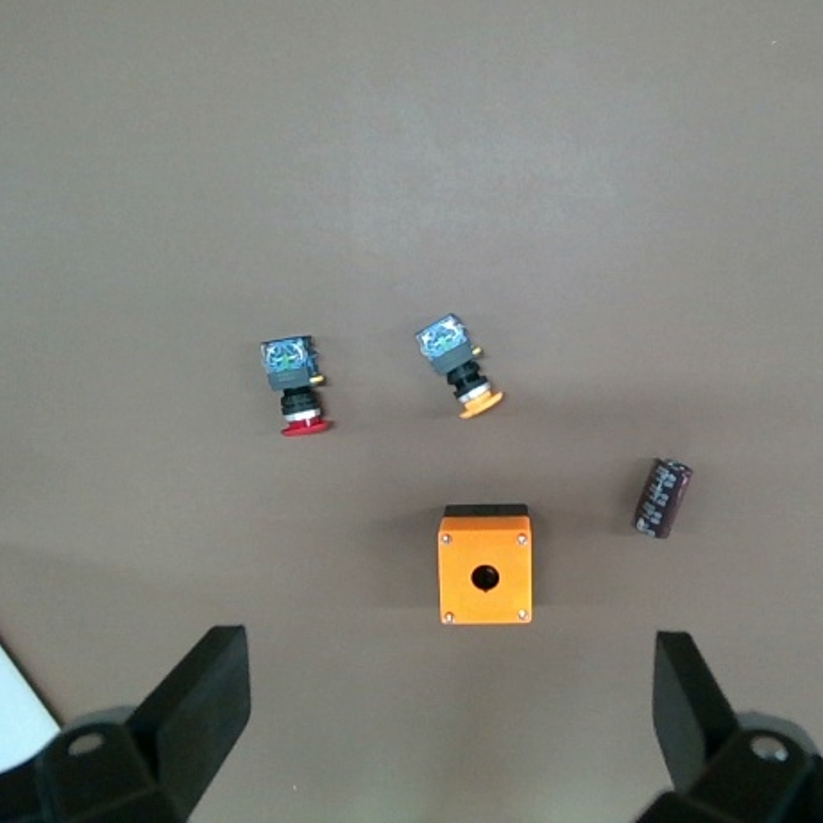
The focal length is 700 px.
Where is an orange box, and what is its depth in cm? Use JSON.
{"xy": [485, 537], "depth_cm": 54.0}
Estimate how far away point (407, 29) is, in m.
0.523
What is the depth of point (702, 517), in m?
0.600
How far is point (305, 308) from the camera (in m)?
0.563
